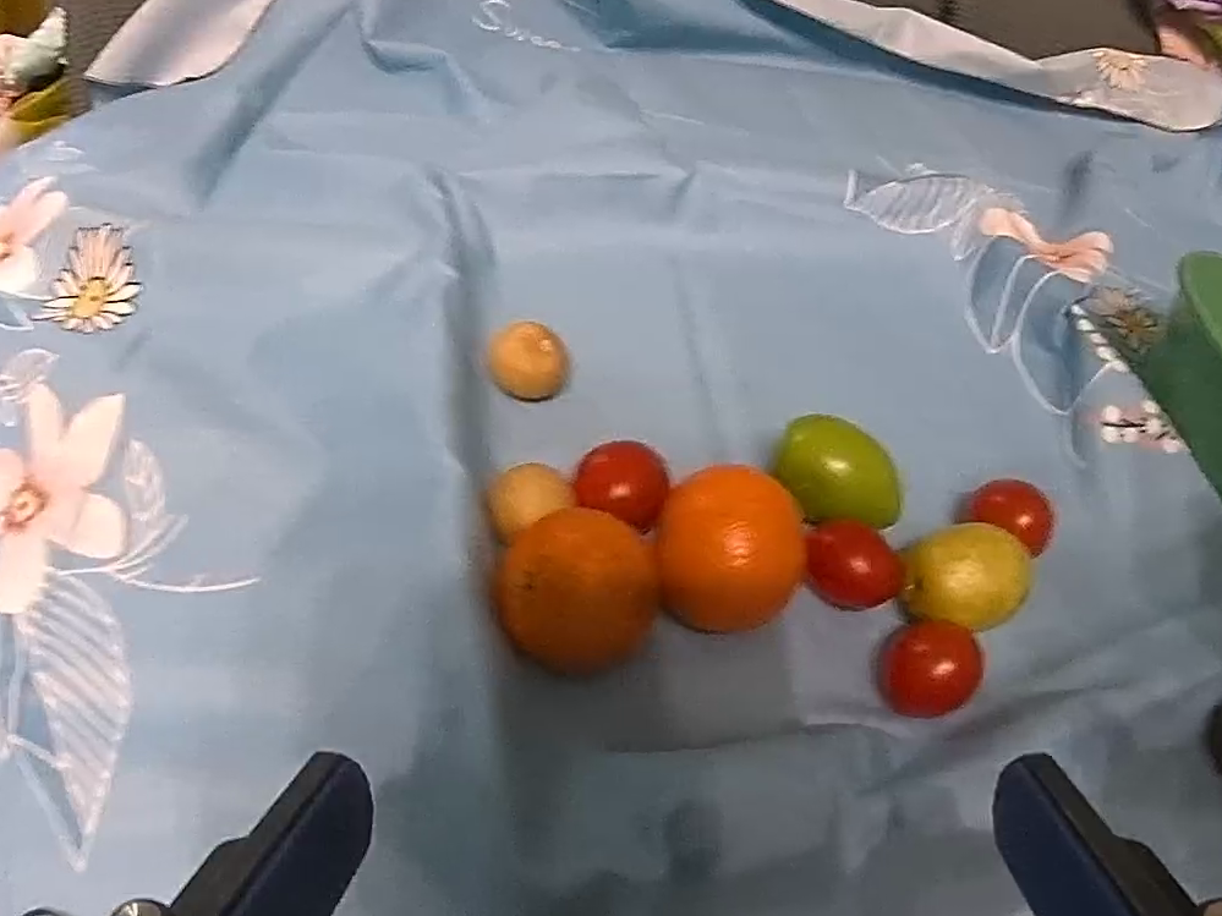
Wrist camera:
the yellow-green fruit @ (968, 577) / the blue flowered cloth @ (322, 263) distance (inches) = 10.0
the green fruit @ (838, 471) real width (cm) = 4.2
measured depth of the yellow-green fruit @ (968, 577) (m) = 0.206
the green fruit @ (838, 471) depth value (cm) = 22.6
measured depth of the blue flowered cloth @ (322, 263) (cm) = 24.6
